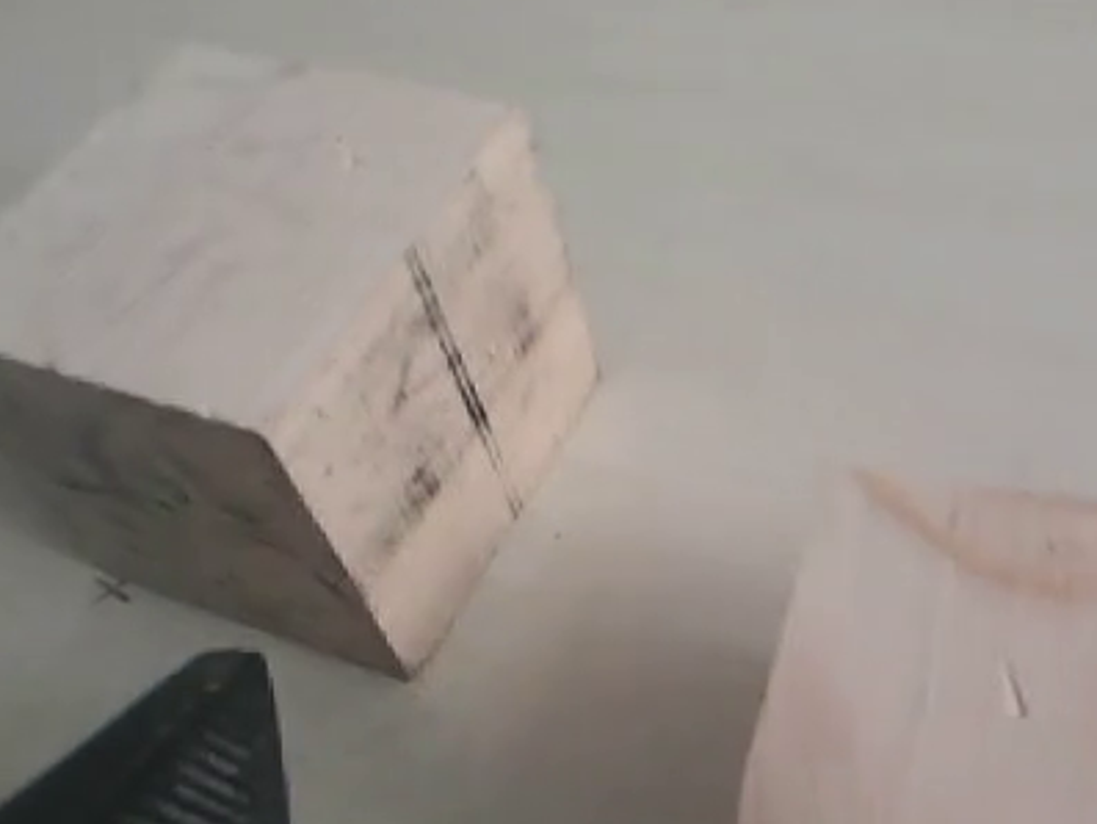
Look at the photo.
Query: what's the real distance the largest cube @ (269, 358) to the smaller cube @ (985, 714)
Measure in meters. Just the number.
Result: 0.116
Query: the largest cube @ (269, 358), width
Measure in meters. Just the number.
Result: 0.122
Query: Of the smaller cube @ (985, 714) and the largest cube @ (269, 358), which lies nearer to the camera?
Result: smaller cube
